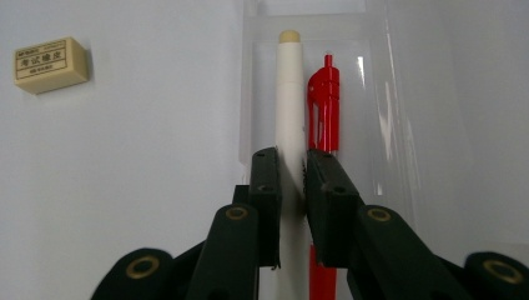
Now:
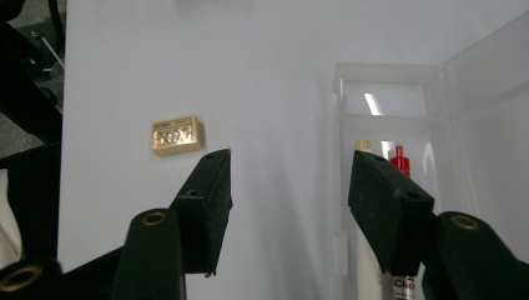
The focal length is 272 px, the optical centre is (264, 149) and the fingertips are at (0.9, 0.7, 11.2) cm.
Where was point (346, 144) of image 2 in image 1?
[264, 55]
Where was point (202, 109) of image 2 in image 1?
[88, 33]
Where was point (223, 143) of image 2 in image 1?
[116, 72]
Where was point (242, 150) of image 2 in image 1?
[138, 77]
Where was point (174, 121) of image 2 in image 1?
[43, 46]
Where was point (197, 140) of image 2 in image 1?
[76, 68]
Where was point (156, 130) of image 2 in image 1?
[20, 59]
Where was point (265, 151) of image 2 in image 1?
[165, 77]
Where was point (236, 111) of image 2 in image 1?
[130, 32]
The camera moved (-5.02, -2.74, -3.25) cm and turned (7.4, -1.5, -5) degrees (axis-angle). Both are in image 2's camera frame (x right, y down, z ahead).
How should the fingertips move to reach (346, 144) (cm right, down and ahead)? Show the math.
Same point in image 1: (264, 55)
Lens distortion: small
Corrected for the turn = (264, 55) rotated by (-7.4, 1.5, 5) degrees = (277, 93)
Shift in x = 277 − 346 = -69 px
Pixels from centre = 277 − 264 = 13 px
Depth = (focal length × move right − pixels from centre × move ahead) / shift = (272 × (-5.02) − 13 × (-3.25)) / (-69) = (-1365.44 − (-42.25)) / (-69) = -1323.19 / (-69) = 19.2 cm
Right of the camera = (x − centre x) × depth / focal length = (346 − 264) × 19.2 / 272 = 5.8 cm
Down from the camera = (y − centre y) × depth / focal length = (144 − 149) × 19.2 / 272 = -0.4 cm
From the fingertips = (right, down, depth) − fingertips = (5.8, -0.4, 19.2) − (0.9, 0.7, 11.2) = (4.9, -1.1, 8.0) cm
If I closed now, would that point be between the fingertips? no
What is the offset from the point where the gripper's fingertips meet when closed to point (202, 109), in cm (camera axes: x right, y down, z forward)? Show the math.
Same point in image 1: (88, 33)
Lens distortion: small
Corrected for the turn = (88, 33) rotated by (-7.4, 1.5, 5) degrees = (114, 61)
Shift in x = 114 − 202 = -88 px
Pixels from centre = 114 − 264 = -150 px
Depth = (focal length × move right − pixels from centre × move ahead) / shift = (272 × (-5.02) − (-150) × (-3.25)) / (-88) = (-1365.44 − 487.5) / (-88) = -1852.94 / (-88) = 21.1 cm
Right of the camera = (x − centre x) × depth / focal length = (202 − 264) × 21.1 / 272 = -4.8 cm
Down from the camera = (y − centre y) × depth / focal length = (109 − 149) × 21.1 / 272 = -3.1 cm
From the fingertips = (right, down, depth) − fingertips = (-4.8, -3.1, 21.1) − (0.9, 0.7, 11.2) = (-5.7, -3.8, 9.9) cm
If I closed now, would that point be between the fingertips? no
